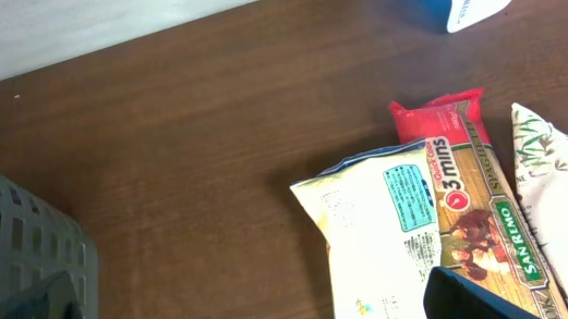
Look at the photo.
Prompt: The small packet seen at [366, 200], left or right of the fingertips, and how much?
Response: right: 10.5 cm

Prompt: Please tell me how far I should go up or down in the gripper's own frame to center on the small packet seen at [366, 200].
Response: down: 10.2 cm

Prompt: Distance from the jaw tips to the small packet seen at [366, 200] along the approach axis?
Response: 20.8 cm

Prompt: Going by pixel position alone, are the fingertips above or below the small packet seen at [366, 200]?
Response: below

